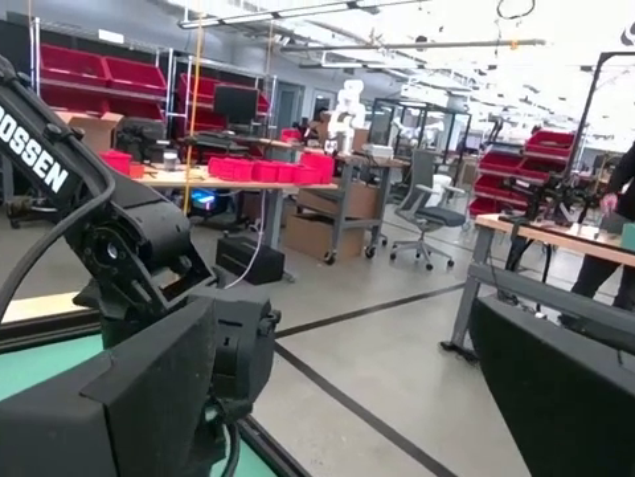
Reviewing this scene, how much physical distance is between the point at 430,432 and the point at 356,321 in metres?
0.981

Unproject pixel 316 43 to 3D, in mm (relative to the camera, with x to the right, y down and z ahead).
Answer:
(-12, -2364, 5162)

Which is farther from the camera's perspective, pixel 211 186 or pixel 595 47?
pixel 595 47

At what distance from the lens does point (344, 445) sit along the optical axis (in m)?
1.694

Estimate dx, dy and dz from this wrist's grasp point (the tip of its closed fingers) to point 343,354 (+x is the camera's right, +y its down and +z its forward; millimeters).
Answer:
(133, 619, 2240)

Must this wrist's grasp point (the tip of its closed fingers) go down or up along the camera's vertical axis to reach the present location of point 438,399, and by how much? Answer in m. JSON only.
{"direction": "down", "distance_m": 0.774}

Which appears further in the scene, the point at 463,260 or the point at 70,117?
the point at 463,260

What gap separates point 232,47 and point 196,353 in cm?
561.4

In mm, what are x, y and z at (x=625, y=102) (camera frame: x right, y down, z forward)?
(2821, -1244, 3980)

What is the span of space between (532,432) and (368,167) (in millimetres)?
3729

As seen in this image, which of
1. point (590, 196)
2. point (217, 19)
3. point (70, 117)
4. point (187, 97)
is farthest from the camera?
point (217, 19)

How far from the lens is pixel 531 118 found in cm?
516.1

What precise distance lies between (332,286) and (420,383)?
46.23 inches

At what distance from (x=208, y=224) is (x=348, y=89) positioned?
1.918 metres

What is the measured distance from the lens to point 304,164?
3.160 metres

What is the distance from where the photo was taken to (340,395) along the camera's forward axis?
2001 mm

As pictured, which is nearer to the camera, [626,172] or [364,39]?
[626,172]

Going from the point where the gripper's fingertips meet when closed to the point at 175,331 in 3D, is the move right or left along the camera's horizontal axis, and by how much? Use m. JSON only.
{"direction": "left", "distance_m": 0.034}

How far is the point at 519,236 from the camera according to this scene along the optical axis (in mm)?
2320

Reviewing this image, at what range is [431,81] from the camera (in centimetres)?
528.6

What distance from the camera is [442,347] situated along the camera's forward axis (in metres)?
2.620

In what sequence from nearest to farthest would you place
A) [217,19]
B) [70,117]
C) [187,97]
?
[70,117]
[187,97]
[217,19]

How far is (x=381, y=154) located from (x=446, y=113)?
77.83 inches

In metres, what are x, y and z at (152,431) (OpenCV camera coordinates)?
(-0.028, 0.032, 0.070)

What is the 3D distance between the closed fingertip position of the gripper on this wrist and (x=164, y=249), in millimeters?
221

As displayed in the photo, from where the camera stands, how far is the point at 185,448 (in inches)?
3.33

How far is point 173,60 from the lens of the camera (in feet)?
14.073
